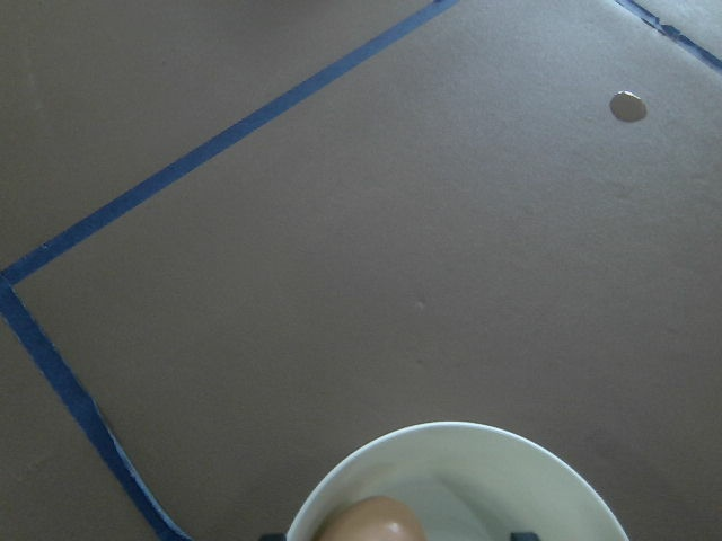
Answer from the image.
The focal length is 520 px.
Pixel [379, 392] appears at a camera distance of 9.1 inches.
The actual distance between pixel [349, 262] and pixel [379, 392] is close to 2.6 inches.
Pixel [349, 262] sits 10.1 inches from the camera.
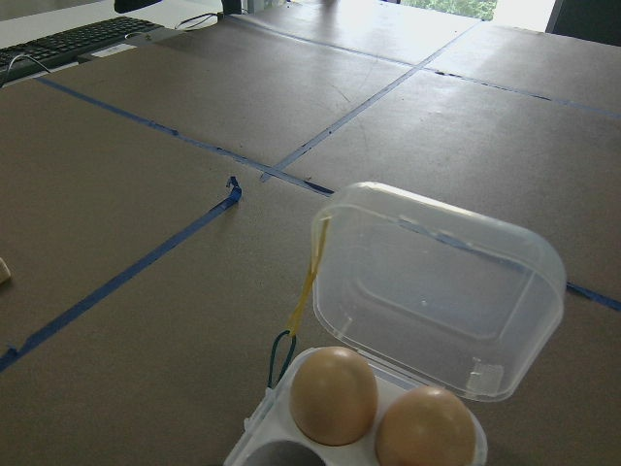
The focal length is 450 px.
Pixel [39, 90] appears at a camera distance of 23.2 inches.
The actual distance between pixel [334, 287] and pixel [473, 181] is close to 11.8 inches.
Pixel [473, 181] sits 18.3 inches from the camera.
